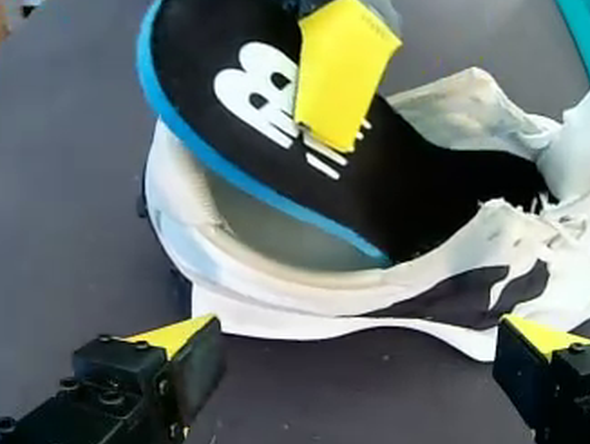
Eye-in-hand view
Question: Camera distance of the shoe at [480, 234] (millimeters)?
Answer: Approximately 106 mm.

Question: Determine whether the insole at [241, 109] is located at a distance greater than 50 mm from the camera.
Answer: Yes

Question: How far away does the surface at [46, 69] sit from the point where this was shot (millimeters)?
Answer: The camera is 269 mm from the surface at [46, 69].

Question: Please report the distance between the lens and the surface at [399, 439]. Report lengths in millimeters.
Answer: About 170 mm.

